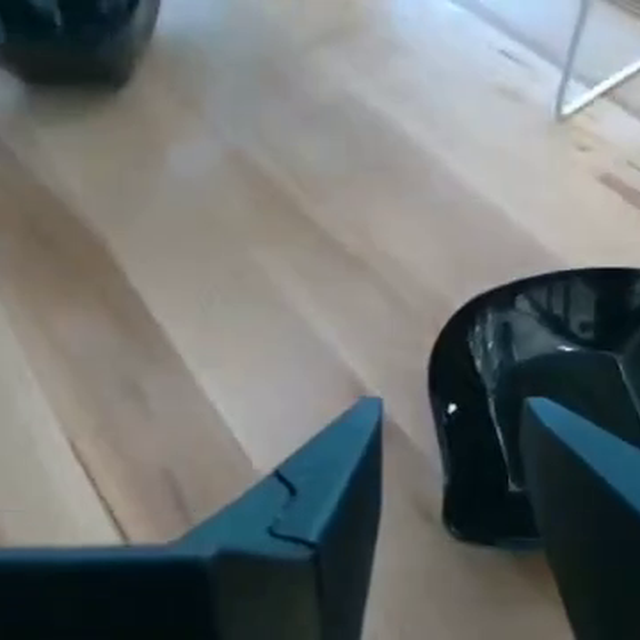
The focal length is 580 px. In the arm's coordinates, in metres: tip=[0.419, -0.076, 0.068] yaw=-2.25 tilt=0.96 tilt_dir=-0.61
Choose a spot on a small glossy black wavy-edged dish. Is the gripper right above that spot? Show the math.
Small glossy black wavy-edged dish: at (585, 338)
Going straight down, the gripper lands at: (460, 489)
Error right in the picture ≈ 0.035 m
Error up in the picture ≈ 0.037 m
Picture right, in the arm's axes = (cos(yaw), sin(yaw)) = (cos(-2.25), sin(-2.25)) = (-0.628, -0.778)
Picture up, in the arm's axes = (-sin(yaw), cos(yaw)) = (0.778, -0.628)
Move = error right * picture right + error up * picture up = 0.035 * (-0.628, -0.778) + 0.037 * (0.778, -0.628) = (0.007, -0.050) m
New position = tip + move = (0.419, -0.076) + (0.007, -0.050) = (0.426, -0.126) m
Distance to move = sqrt(0.007^2 + (-0.050)^2) = 0.050 m
Lined up (within 0.02 m)? 0.050 >= 0.02, so no
